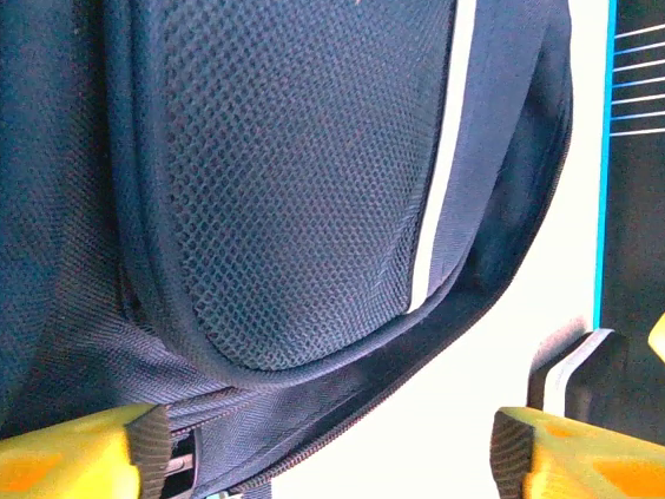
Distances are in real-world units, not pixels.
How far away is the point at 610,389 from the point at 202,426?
417 millimetres

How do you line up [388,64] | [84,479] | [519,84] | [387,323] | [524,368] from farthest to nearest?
[524,368] → [519,84] → [387,323] → [388,64] → [84,479]

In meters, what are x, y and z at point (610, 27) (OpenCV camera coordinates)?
(0.306, -0.244, 0.515)

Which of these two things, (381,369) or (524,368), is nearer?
(381,369)

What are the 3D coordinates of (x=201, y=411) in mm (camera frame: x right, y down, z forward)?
(-38, 46, 129)

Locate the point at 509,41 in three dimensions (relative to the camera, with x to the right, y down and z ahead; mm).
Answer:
(63, -74, 166)

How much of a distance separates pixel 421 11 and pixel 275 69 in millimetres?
54

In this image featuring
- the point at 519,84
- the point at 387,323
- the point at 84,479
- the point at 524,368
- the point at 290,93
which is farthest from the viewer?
the point at 524,368

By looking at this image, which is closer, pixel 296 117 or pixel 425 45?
pixel 296 117

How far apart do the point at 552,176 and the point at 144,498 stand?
206 mm

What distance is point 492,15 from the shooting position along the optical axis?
0.497 feet

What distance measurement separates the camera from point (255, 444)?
0.513 ft

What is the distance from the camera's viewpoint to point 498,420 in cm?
9.0

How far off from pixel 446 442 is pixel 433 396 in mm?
42

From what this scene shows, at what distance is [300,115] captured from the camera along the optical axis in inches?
3.77

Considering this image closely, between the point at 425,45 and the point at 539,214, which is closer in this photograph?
the point at 425,45

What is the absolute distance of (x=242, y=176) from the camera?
0.289ft

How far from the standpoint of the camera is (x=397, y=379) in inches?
7.34

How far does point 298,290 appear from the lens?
0.105 metres

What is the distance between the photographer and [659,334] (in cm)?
17.8

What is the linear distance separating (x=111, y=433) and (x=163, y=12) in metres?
0.067

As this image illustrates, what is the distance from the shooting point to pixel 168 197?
0.077 m

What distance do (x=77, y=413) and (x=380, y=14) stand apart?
112mm
